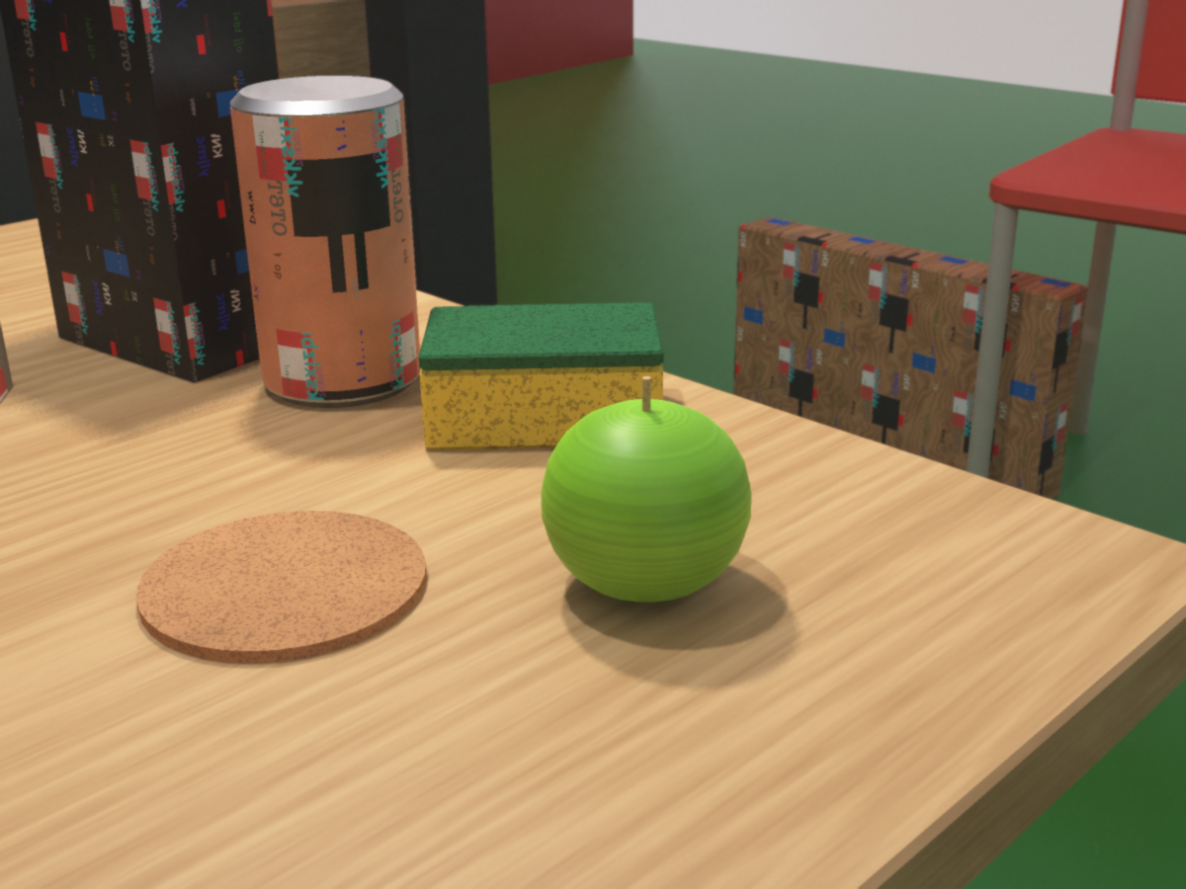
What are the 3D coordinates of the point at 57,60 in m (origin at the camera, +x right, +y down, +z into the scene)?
(-0.219, -0.157, 0.567)

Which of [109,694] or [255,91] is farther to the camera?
[255,91]

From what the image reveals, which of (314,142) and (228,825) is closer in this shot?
(228,825)

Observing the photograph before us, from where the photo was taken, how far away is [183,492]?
488 mm

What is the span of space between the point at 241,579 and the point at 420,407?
0.151 m

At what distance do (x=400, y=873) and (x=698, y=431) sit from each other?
0.497ft

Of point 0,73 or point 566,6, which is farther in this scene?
point 566,6

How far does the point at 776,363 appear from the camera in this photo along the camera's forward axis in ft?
6.904

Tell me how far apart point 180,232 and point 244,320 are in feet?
0.171

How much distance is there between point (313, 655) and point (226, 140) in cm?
26.6

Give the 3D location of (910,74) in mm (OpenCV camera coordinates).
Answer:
(1188, -1384, 5169)

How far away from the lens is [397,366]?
56.1 cm

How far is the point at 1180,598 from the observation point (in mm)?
414

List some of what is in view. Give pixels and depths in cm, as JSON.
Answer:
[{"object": "sponge", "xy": [532, 369], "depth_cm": 50.6}, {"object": "coaster", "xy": [281, 587], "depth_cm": 41.8}]

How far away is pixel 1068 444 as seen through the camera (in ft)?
6.805

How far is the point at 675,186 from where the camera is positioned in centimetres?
359.9

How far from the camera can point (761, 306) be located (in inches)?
82.35

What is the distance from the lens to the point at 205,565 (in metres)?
0.431
